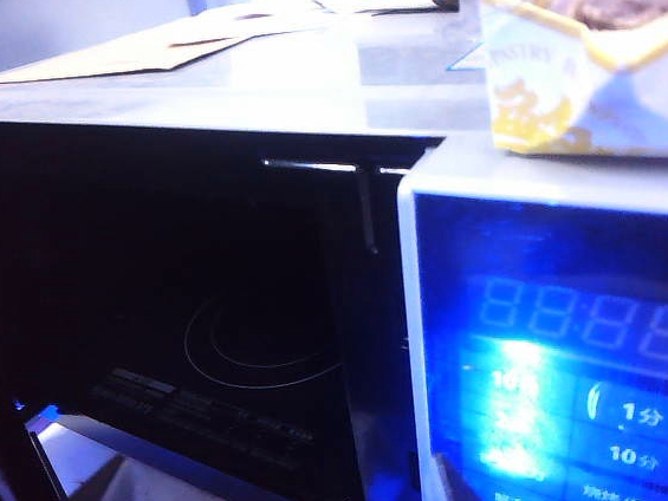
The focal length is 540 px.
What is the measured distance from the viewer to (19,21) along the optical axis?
552 millimetres

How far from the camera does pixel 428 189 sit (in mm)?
119

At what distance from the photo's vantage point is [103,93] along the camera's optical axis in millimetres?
249

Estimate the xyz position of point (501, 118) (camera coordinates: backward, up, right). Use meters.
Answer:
(-0.116, 0.028, 0.036)

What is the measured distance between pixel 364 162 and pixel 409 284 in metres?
0.042

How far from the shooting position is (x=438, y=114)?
0.156m

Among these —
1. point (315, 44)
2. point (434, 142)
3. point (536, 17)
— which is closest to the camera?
point (536, 17)

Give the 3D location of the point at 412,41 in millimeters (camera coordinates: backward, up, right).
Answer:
(-252, 98, 37)

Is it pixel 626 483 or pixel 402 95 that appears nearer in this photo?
pixel 626 483

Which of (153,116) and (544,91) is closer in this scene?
(544,91)

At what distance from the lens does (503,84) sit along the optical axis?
0.111 meters

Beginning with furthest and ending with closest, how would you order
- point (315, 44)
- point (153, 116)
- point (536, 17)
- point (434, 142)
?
point (315, 44) > point (153, 116) > point (434, 142) > point (536, 17)

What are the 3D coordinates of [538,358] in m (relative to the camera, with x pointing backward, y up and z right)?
(-0.124, -0.025, 0.047)

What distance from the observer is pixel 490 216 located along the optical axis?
0.112 m

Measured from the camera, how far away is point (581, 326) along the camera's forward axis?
0.115 m

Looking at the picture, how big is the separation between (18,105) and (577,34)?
0.827 ft

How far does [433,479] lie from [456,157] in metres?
0.072

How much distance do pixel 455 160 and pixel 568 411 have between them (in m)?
0.065

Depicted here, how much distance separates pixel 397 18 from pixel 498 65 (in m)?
0.234

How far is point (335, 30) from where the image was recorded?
1.043 ft

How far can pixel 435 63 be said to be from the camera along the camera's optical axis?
0.689 feet

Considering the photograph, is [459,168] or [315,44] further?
[315,44]

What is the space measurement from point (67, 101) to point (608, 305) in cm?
23.8
